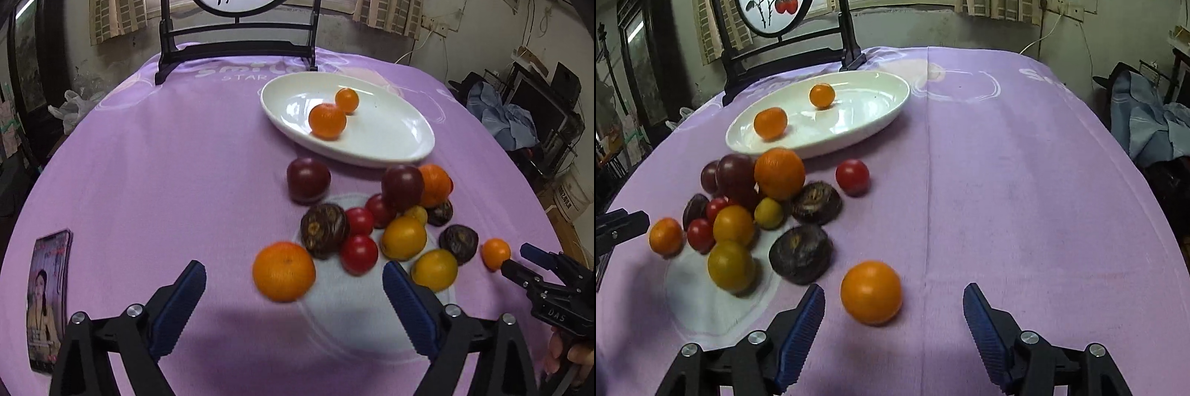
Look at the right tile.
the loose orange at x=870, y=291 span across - 3.4 centimeters
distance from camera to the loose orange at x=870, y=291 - 12.5 centimeters
